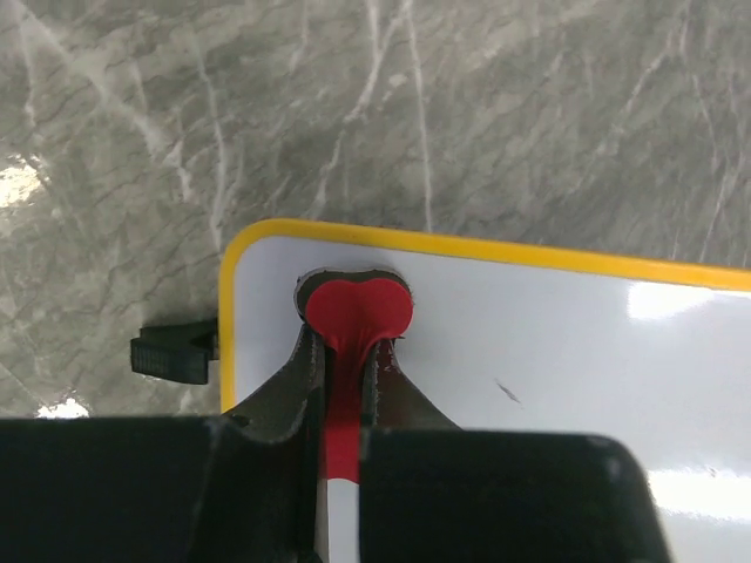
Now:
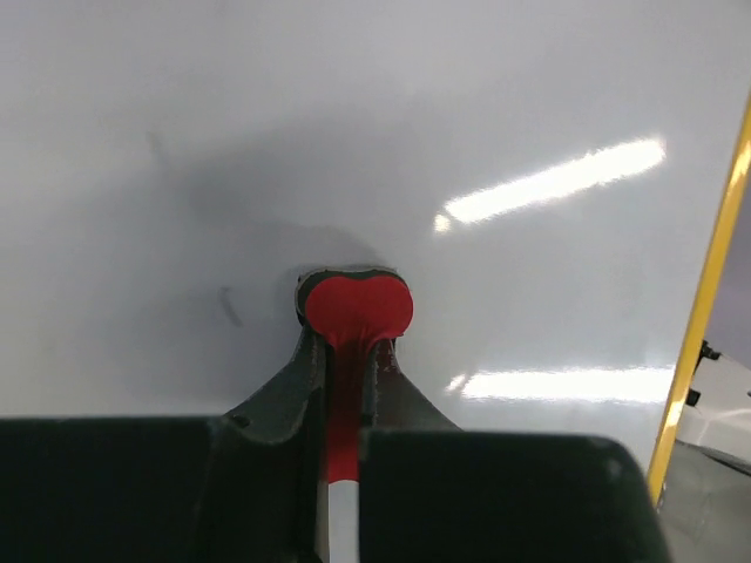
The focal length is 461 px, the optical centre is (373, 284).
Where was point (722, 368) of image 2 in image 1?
out of view
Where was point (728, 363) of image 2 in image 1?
out of view
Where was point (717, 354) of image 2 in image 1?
out of view
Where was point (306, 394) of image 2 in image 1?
on the gripper
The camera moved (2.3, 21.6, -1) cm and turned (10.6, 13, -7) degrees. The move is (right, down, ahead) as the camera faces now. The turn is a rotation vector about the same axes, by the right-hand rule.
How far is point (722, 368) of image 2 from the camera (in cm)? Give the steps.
Same point in image 1: out of view, so can't triangulate
Estimated depth ≈ 34.1 cm
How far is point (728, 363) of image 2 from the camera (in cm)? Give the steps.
Same point in image 1: out of view, so can't triangulate
Estimated depth ≈ 34.5 cm
